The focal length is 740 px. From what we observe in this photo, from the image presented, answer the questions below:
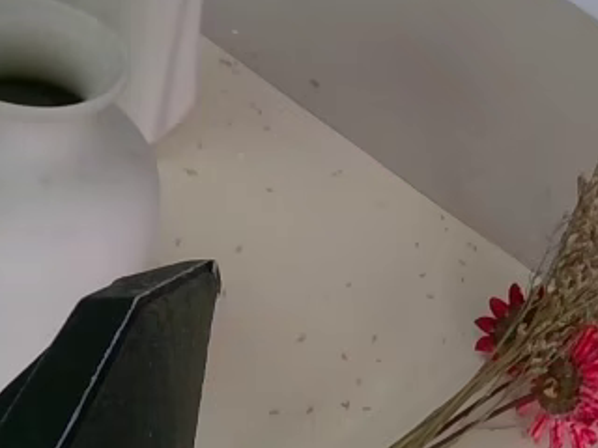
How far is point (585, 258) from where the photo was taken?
328 millimetres

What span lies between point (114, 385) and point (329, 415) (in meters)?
0.261

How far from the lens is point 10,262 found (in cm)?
19.8

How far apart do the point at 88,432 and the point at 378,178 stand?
39.2 centimetres

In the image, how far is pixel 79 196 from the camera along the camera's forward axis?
195 mm

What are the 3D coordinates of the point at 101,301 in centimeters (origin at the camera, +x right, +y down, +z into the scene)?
(-2.0, 0.8, 7.8)

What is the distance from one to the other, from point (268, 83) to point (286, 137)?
5.0cm

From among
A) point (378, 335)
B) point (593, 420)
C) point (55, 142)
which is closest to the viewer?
point (55, 142)

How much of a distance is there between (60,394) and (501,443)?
1.017 feet

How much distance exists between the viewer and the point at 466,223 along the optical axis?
0.448m

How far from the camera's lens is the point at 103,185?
0.656ft

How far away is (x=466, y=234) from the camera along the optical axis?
44.0cm

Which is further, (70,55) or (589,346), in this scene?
(589,346)

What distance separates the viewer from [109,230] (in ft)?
0.673

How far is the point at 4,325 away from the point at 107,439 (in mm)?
156

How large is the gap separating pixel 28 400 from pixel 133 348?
0.011m

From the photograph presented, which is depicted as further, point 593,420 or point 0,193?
point 593,420

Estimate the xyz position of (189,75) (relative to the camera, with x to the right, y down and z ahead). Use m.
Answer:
(-0.053, -0.074, 0.376)

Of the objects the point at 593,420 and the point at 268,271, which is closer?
the point at 593,420

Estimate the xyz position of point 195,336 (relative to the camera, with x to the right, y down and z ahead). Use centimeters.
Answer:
(-1.3, 1.4, 9.7)

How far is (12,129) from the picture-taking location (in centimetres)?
18.4

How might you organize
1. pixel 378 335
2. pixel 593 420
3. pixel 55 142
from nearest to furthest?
pixel 55 142 < pixel 593 420 < pixel 378 335

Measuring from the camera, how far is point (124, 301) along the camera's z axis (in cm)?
7.7
